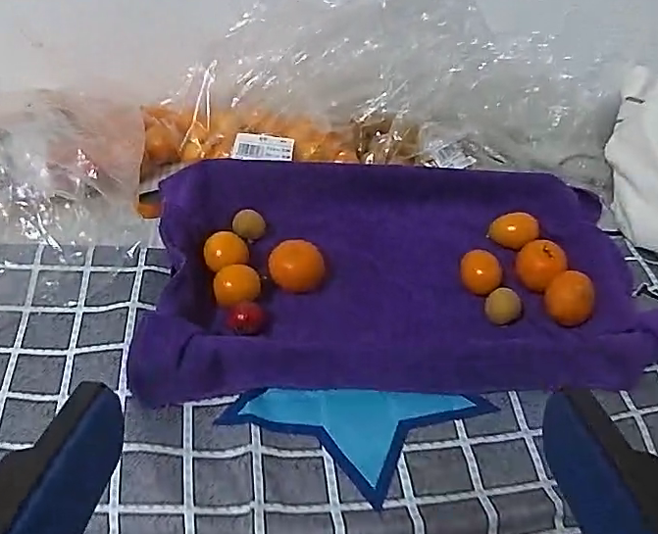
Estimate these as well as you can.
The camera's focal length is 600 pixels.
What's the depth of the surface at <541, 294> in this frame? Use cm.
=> 45.4 cm.
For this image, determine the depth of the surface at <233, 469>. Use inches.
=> 13.2 in.
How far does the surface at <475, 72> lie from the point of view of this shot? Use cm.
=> 57.5 cm.
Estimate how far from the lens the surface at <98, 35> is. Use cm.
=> 56.1 cm.
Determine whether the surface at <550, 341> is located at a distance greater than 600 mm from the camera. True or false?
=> False.
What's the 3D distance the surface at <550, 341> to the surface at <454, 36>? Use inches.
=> 13.7 in.
